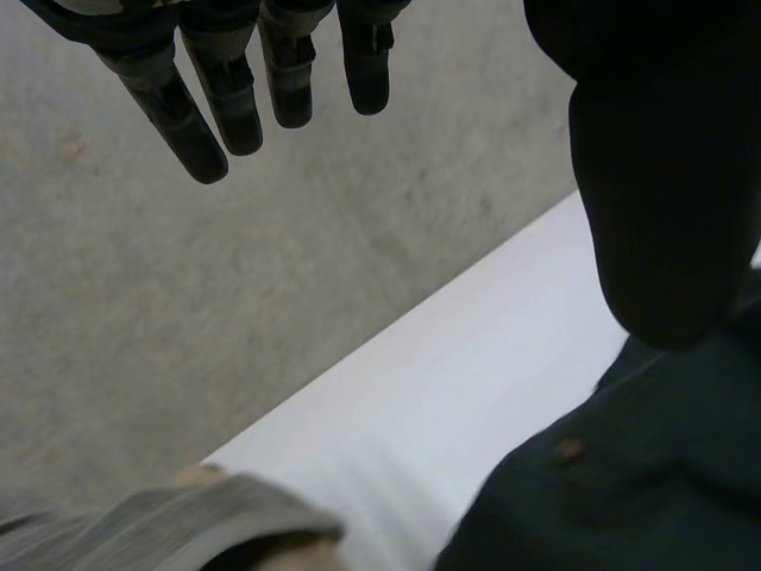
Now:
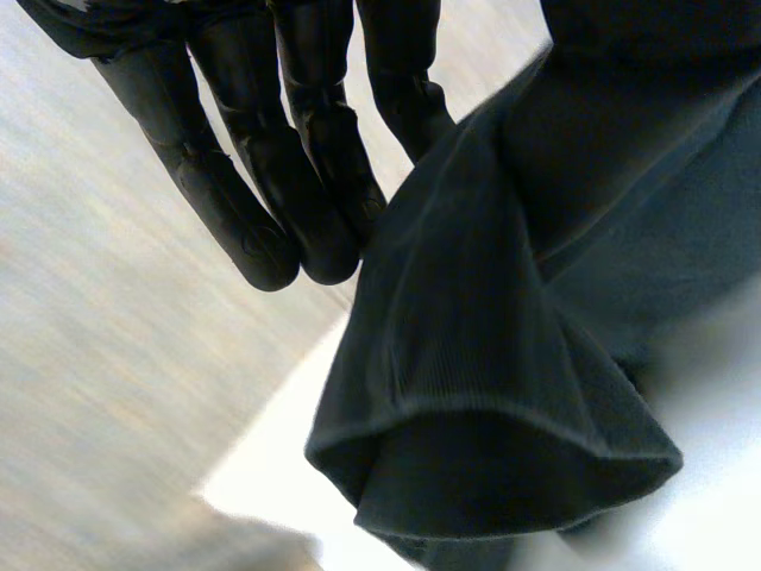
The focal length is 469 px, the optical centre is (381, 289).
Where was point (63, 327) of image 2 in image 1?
[119, 248]
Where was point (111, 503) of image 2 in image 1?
[114, 437]
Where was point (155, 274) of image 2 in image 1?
[219, 220]
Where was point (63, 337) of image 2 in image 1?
[116, 258]
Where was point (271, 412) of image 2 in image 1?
[292, 389]
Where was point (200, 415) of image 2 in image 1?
[223, 373]
